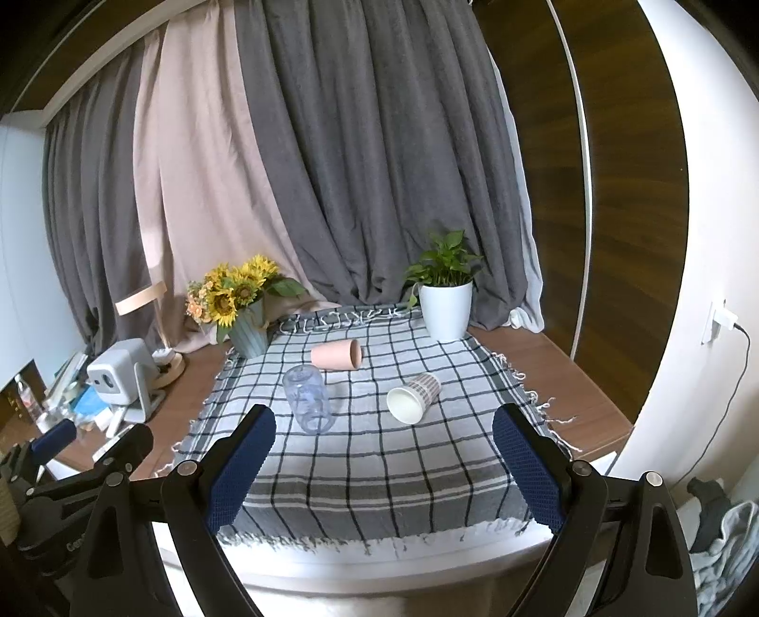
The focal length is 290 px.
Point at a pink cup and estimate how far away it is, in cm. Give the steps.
Location: (336, 354)
Edge pixels: (310, 354), (362, 354)
Size in the image = 362 - 310 = 52 px
True size ≈ 12.2 cm
Distance = focal length · true size / size in the image = 290 · 12.2 / 52 = 68.0 cm
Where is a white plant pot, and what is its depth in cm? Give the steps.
Location: (446, 307)
Edge pixels: (422, 314), (470, 310)
Size in the image = √((470 - 422)² + (314 - 310)²) = 48 px
True size ≈ 12.1 cm
Distance = focal length · true size / size in the image = 290 · 12.1 / 48 = 73.1 cm
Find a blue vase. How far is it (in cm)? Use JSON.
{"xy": [249, 335], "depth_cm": 74.6}
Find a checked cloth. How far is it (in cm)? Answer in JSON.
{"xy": [375, 478], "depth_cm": 39.8}
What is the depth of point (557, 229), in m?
0.57
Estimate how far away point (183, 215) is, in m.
0.68
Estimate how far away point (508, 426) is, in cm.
9.6
